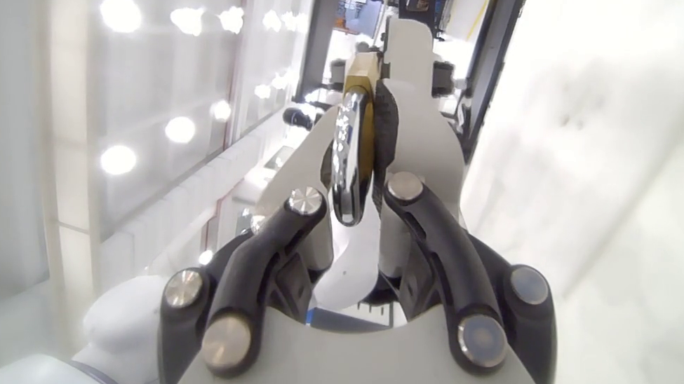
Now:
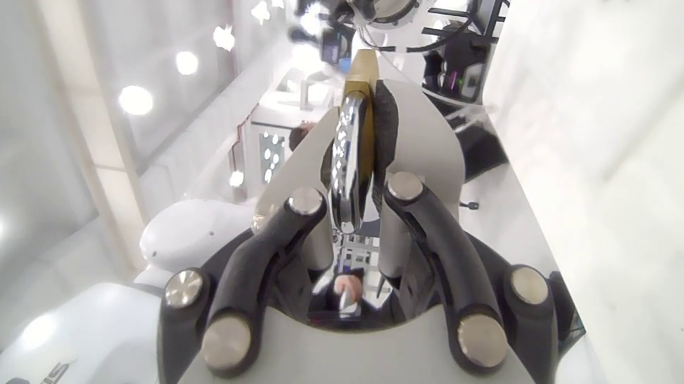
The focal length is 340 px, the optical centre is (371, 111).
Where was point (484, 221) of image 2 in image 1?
hidden
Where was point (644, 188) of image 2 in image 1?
[596, 311]
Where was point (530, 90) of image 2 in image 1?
[500, 200]
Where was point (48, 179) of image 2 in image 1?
[6, 230]
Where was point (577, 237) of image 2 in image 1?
hidden
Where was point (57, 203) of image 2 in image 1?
[9, 258]
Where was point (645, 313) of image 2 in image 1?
out of view
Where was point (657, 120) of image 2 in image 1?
[606, 243]
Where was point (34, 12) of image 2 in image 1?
[43, 62]
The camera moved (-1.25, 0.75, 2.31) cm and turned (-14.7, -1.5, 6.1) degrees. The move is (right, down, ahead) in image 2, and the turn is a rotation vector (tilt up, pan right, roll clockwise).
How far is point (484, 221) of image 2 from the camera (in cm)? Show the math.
Same point in image 1: hidden, so can't triangulate
Depth by eye: about 225.1 cm
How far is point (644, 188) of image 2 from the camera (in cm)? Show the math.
Same point in image 1: (596, 311)
Lens distortion: too large to triangulate
Depth by eye: about 21.7 cm
